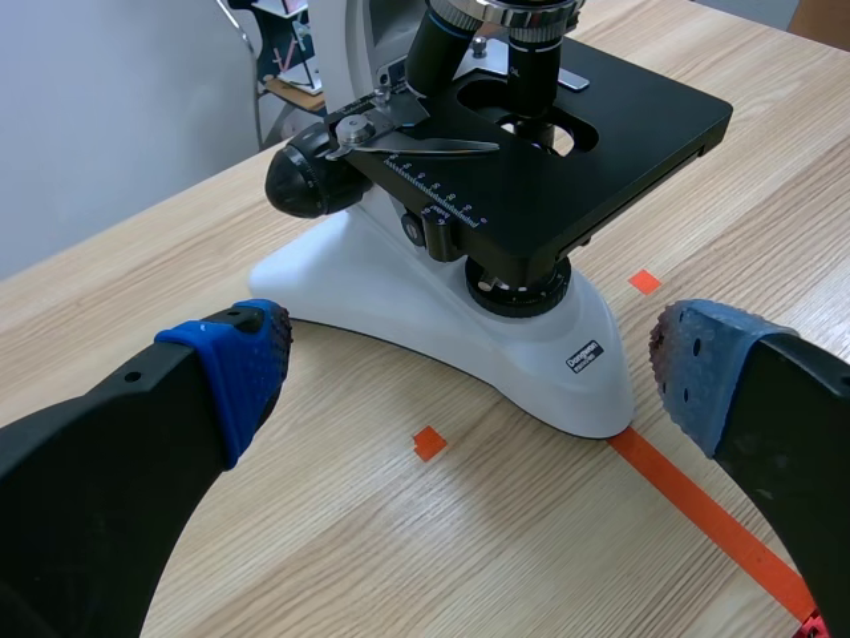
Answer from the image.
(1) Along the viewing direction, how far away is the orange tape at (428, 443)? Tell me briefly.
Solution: Looks like 35.0 centimetres.
